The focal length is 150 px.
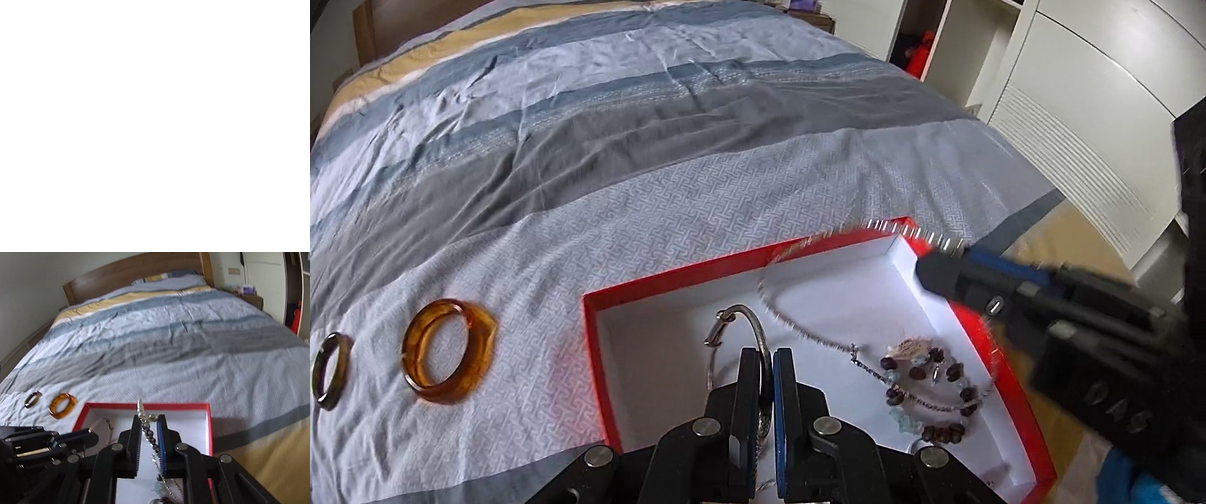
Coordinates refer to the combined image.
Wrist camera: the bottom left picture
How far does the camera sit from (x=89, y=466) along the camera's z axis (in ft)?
0.20

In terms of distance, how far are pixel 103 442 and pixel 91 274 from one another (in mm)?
1886

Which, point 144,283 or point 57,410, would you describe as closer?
point 57,410

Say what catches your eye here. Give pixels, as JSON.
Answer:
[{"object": "bead chain", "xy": [151, 440]}]

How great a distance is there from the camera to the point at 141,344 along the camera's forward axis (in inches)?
16.86

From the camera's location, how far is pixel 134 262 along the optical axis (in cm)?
123.1

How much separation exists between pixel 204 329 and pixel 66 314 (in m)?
1.43

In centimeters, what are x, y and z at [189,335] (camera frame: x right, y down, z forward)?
(10.4, -12.7, 41.3)

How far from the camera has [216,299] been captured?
2.342ft

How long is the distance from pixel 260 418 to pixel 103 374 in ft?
1.15

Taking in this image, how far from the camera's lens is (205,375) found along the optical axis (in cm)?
26.6

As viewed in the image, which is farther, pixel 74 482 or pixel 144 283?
pixel 144 283

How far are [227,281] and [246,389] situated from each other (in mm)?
1797

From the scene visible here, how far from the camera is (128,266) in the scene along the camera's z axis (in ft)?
4.15

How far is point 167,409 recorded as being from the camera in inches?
7.97

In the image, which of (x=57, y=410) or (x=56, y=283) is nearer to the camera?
(x=57, y=410)

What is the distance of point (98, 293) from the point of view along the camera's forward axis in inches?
57.94

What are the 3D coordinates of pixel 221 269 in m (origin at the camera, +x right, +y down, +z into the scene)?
(0.816, -1.308, 1.234)
